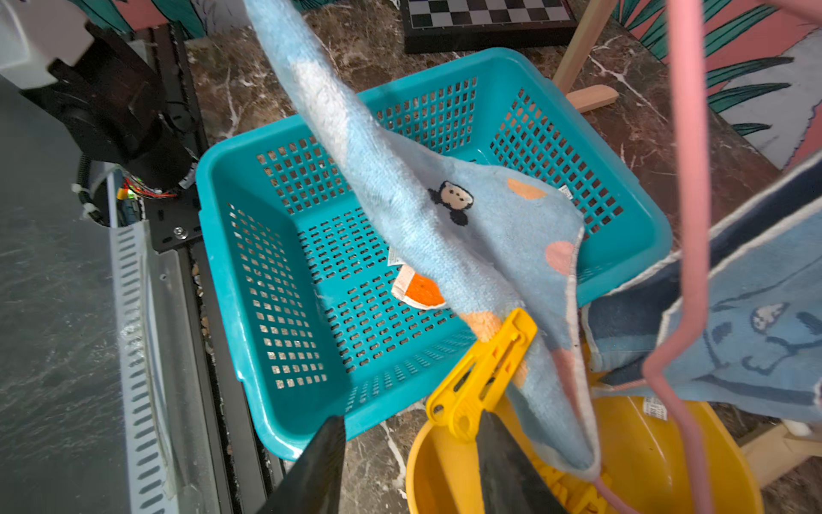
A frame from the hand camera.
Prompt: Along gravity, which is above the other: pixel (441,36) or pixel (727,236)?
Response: Pixel (727,236).

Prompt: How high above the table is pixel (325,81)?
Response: 21.7 centimeters.

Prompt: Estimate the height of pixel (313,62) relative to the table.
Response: 22.0 centimeters.

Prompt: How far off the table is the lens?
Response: 30.6 centimeters.

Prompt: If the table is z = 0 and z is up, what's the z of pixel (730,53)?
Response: 3.5 centimeters.

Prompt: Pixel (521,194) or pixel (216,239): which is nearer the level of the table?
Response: Pixel (521,194).

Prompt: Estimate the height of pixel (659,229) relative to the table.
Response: 10.5 centimeters.

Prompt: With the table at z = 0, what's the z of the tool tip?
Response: 19.9 centimeters.

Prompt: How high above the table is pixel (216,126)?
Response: 0.0 centimeters.

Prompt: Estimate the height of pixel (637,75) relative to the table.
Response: 0.0 centimeters.

